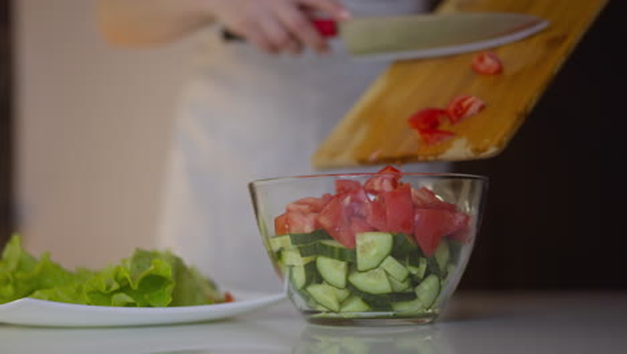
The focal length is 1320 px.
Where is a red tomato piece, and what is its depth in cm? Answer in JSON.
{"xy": [434, 227], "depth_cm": 104.7}
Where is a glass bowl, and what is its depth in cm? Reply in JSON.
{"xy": [370, 242], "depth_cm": 102.9}
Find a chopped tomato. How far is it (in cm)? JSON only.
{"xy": [338, 220], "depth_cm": 103.7}
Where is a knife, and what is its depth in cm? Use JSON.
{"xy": [428, 34], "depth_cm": 145.3}
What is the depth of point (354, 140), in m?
1.419
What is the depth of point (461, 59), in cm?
146.2
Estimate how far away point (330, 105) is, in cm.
188.4
